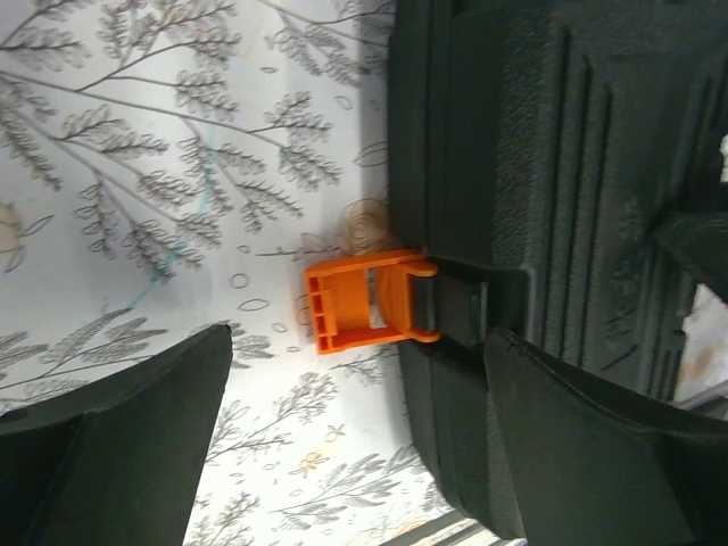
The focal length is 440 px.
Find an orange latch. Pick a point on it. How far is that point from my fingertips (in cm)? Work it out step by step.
Where the fingertips would meet: pixel (355, 334), depth ≈ 14.9 cm
Orange latch: pixel (337, 289), depth ≈ 17.4 cm
Forward = object depth - fingertip depth = 17.4 - 14.9 = 2.5 cm
Right of the fingertips ≈ -0.8 cm
Down from the fingertips ≈ -1.5 cm
Distance = √(forward² + right² + down²) = √(2.5² + (-0.8)² + (-1.5)²) = 3.0 cm
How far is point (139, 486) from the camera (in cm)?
8.9
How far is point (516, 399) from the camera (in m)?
0.118
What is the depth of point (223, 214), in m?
0.149
